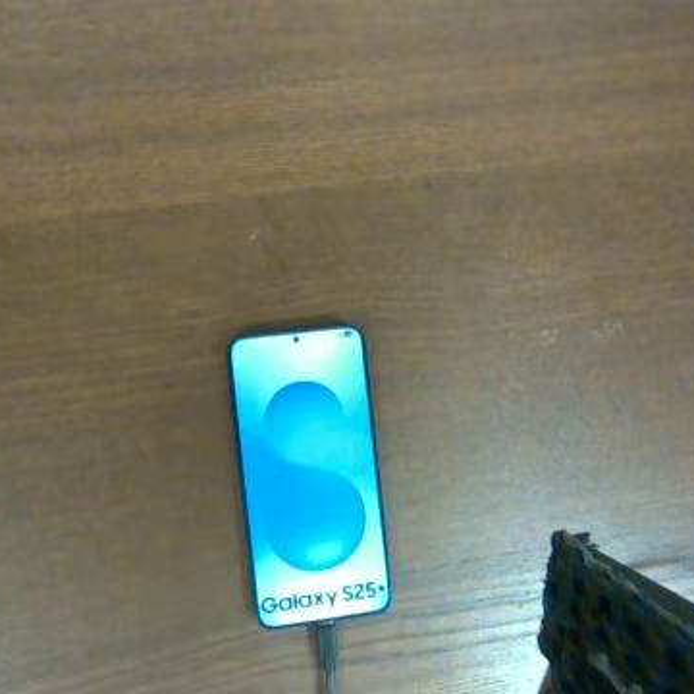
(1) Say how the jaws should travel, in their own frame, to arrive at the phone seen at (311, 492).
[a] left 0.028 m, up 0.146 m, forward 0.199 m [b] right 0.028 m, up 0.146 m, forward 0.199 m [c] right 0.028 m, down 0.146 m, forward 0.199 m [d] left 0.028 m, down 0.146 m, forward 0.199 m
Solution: c
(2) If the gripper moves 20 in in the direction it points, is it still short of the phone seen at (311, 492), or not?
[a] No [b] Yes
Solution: a
